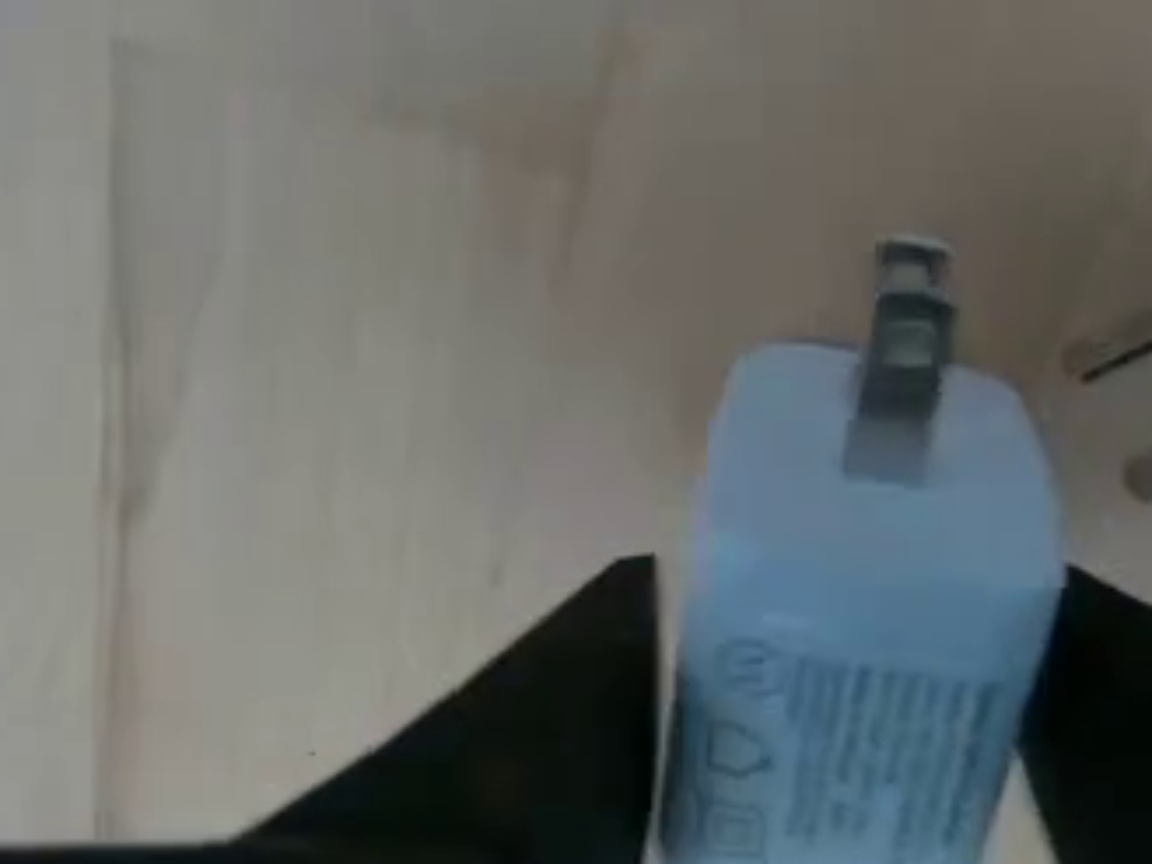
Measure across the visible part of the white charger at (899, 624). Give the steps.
Real size ≈ 2.7 cm
Endpoints: (684, 585), (1046, 651)
Apparent size = √((1046 - 684)² + (651 - 585)²) = 368 px
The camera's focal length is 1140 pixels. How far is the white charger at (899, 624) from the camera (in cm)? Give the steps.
Depth = focal length · real size / apparent size = 1140 · 2.7 / 368 = 8.4 cm
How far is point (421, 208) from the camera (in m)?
0.114
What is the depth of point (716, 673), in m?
0.086
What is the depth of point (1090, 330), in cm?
11.1
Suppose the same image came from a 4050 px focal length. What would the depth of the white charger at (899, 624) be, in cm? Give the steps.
Depth = focal length · real size / apparent size = 4050 · 2.7 / 368 = 29.7 cm
